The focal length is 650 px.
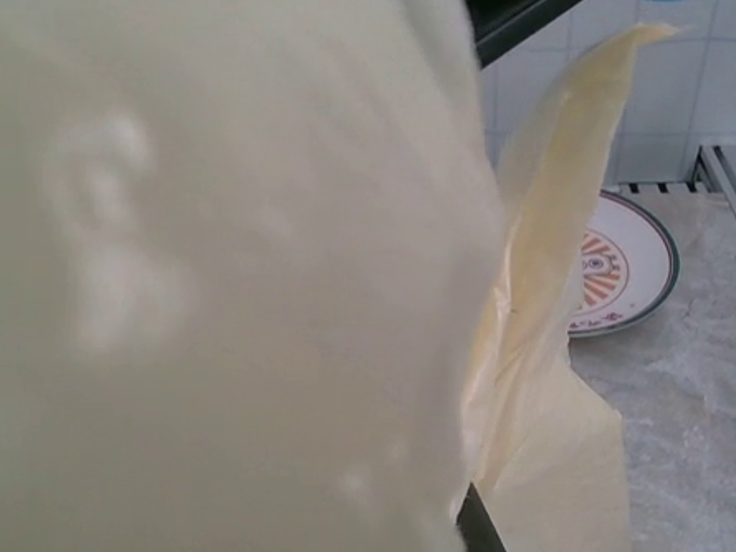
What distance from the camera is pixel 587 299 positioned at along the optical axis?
1.707 feet

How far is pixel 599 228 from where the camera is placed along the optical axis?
58.0cm

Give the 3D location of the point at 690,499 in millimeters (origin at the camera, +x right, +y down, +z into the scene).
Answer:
(203, 142, 391)

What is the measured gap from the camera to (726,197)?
607 mm

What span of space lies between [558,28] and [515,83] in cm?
6.8

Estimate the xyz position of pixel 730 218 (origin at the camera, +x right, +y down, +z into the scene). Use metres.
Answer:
(0.341, -0.054, 0.582)

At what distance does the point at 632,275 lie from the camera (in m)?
0.530

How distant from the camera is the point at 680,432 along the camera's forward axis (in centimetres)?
42.7

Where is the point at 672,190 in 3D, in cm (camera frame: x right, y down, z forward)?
(31.6, -8.9, 64.9)

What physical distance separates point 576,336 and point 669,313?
0.087m

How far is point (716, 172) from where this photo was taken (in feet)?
2.090

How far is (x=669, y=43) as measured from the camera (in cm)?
60.6

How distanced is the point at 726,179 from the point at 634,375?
28.8 cm

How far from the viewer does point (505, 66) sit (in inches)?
25.28

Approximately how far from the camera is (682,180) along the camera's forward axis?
0.703 m
